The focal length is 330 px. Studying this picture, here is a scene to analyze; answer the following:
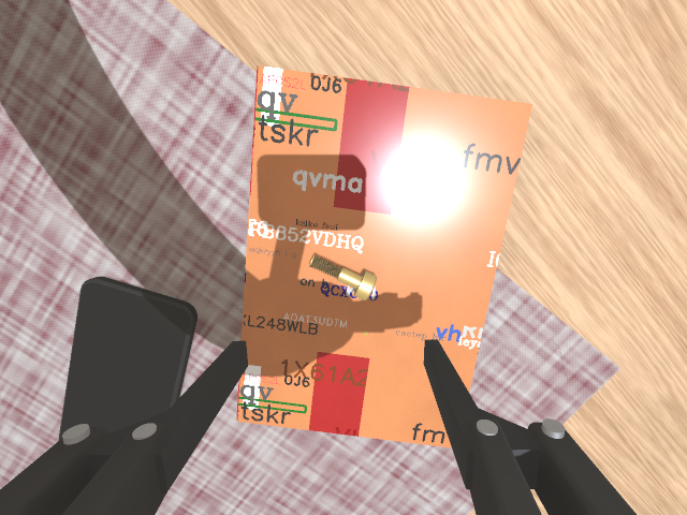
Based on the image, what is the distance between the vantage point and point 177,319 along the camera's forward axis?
0.216 metres

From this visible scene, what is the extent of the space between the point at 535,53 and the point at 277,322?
0.692 feet

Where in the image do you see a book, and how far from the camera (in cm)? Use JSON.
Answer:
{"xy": [382, 217], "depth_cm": 17.9}

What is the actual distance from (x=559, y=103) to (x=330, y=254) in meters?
0.156

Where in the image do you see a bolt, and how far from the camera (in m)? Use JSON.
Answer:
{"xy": [347, 277], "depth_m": 0.176}

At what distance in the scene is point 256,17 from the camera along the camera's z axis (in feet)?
0.605

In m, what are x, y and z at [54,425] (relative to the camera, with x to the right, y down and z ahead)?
(-0.204, 0.120, 0.250)

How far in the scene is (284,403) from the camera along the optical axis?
208 millimetres

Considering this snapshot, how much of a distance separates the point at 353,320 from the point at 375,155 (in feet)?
0.308

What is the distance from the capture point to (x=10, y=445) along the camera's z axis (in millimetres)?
257

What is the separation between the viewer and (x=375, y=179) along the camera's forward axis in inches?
6.92

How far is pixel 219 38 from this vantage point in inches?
7.42

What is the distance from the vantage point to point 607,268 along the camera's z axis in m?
0.194

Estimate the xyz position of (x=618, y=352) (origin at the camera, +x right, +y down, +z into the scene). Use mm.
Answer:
(183, 63, 204)

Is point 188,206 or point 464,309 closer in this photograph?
point 464,309

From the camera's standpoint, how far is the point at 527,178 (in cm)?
18.8

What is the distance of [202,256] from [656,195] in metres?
0.280

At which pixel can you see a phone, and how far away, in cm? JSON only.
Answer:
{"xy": [126, 355], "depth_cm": 22.4}
